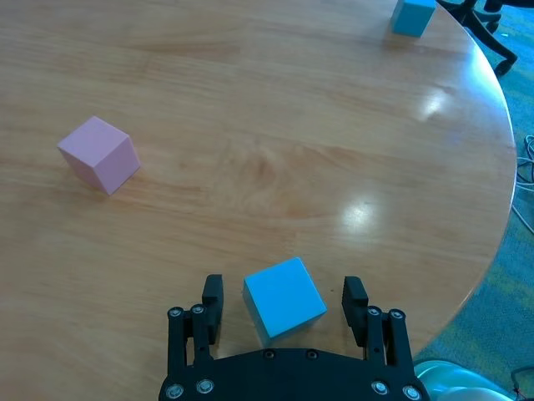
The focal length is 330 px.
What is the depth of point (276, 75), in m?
0.28
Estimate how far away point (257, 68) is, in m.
0.29
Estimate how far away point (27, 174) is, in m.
0.21
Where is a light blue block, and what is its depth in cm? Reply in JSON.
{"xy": [280, 296], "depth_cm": 15.4}
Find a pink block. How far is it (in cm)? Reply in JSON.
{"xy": [97, 149], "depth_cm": 19.1}
